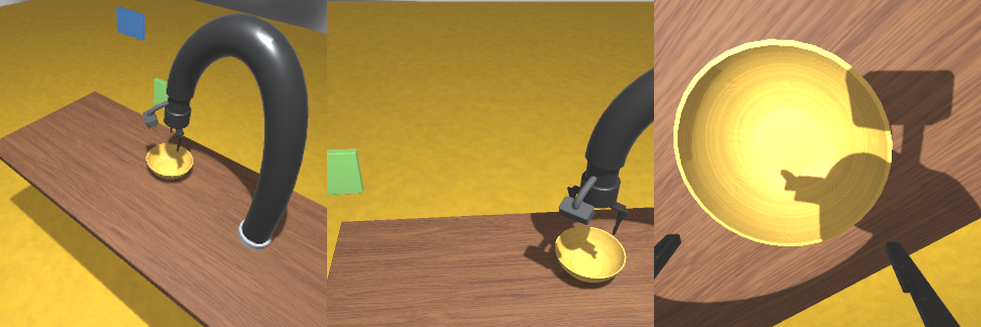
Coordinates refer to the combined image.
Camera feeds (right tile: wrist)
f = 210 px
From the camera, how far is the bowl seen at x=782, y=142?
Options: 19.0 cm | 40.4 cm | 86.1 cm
19.0 cm
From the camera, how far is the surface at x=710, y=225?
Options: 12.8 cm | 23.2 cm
23.2 cm
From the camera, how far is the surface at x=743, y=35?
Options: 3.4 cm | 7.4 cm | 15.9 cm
15.9 cm
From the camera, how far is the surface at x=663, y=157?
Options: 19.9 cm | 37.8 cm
19.9 cm
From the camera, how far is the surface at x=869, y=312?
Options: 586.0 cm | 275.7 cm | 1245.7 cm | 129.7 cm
129.7 cm
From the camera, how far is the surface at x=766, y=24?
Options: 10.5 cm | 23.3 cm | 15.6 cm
15.6 cm
